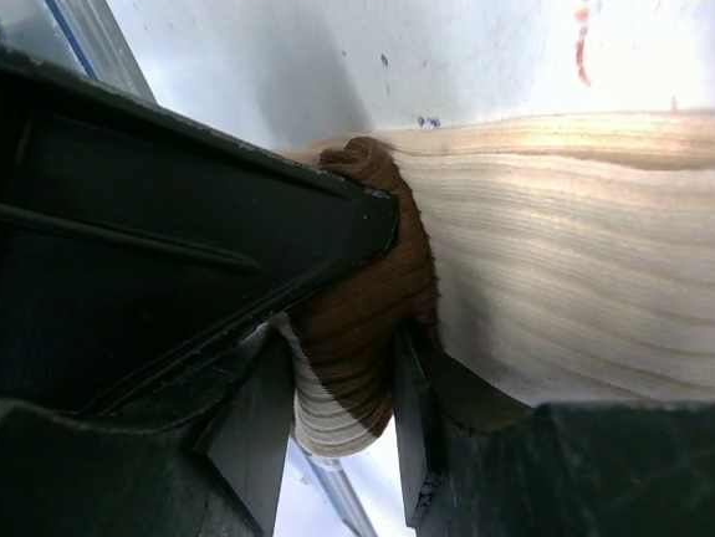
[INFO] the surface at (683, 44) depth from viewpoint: 6 cm.
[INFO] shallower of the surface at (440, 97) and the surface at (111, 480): The surface at (111, 480).
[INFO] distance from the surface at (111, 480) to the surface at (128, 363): 5 cm.
